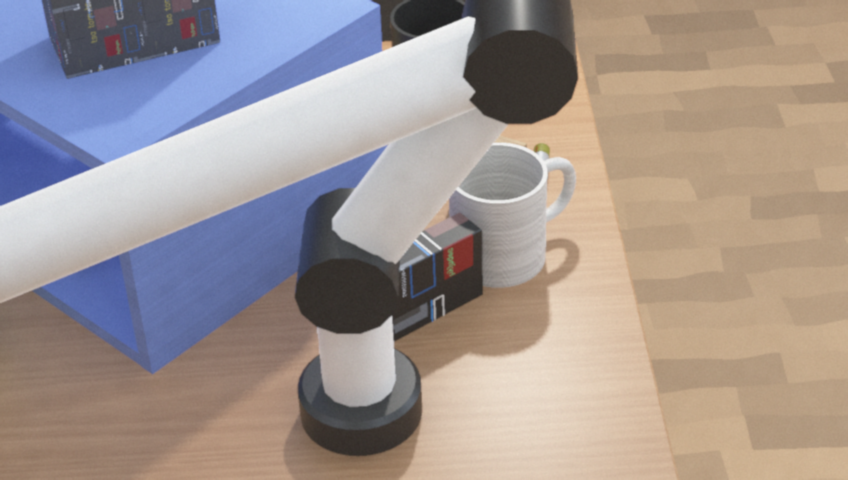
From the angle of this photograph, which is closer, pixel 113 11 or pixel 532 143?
pixel 113 11

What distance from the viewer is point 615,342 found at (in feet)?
4.087

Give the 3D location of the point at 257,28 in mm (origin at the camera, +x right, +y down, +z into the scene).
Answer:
(-126, -160, 1239)

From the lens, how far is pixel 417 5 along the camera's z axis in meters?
1.451

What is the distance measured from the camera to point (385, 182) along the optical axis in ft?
3.398

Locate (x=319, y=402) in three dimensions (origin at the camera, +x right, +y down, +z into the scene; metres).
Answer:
(-0.074, 0.115, 1.158)

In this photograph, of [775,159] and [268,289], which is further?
[775,159]

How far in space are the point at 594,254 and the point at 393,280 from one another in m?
0.304

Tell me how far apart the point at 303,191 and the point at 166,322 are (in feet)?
0.499

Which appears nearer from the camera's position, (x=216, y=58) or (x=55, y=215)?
(x=55, y=215)

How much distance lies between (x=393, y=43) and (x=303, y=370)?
36.2cm

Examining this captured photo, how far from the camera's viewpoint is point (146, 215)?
95.0 centimetres

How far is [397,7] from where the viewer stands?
143.6cm

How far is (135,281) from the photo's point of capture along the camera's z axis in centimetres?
117.6

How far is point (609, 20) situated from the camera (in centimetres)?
282.3

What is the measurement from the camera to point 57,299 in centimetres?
128.7

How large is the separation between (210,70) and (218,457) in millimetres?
281
